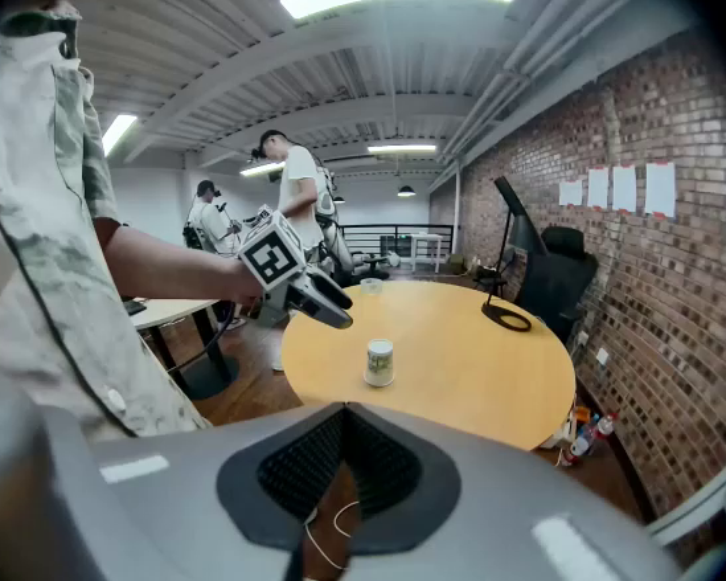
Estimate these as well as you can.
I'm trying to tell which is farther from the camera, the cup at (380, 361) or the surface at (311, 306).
The cup at (380, 361)
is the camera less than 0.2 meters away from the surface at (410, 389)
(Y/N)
N
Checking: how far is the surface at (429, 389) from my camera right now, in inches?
15.4 inches
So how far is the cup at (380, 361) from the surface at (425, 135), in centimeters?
469.5 centimeters
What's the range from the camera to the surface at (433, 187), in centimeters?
485.9 centimeters
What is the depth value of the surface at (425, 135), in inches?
137.4 inches
